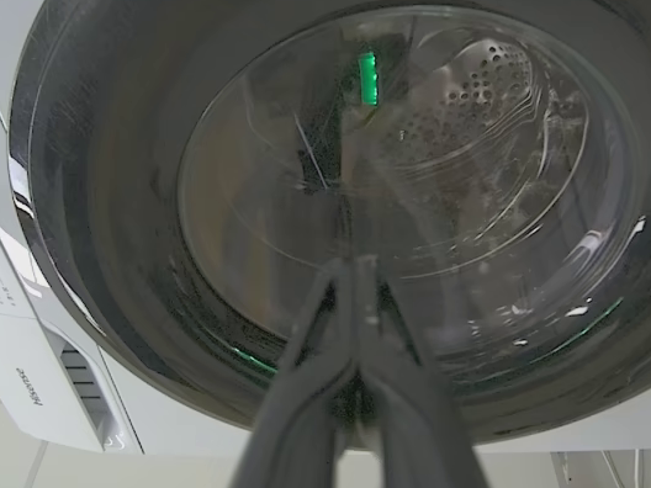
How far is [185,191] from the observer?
1.282 feet

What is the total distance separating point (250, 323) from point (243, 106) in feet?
0.617

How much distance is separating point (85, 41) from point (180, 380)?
28.2 centimetres

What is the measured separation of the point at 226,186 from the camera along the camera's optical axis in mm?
409

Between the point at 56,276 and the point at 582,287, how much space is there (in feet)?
1.239

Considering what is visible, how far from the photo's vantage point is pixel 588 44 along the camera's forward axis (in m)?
0.313

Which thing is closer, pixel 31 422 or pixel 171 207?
pixel 171 207

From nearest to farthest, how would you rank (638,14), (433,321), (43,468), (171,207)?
(638,14)
(171,207)
(433,321)
(43,468)

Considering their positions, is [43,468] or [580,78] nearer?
[580,78]

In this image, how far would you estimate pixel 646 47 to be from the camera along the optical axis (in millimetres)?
306

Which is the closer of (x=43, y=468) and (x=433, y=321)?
(x=433, y=321)

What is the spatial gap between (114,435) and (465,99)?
464 millimetres

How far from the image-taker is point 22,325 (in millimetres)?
511

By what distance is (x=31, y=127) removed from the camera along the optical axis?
12.78 inches

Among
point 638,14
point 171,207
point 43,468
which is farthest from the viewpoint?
point 43,468

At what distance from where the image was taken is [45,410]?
0.592 meters

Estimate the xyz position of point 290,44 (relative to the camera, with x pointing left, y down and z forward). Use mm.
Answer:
(20, -111, 338)

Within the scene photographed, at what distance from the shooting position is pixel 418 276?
1.651 feet

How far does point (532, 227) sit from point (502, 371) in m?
0.126

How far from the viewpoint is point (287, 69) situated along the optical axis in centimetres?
35.8

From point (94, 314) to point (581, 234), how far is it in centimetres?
35.6

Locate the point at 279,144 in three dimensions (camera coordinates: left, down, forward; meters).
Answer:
(0.031, -0.066, 0.403)

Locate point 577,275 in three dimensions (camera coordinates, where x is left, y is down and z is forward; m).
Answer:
(-0.193, 0.024, 0.461)
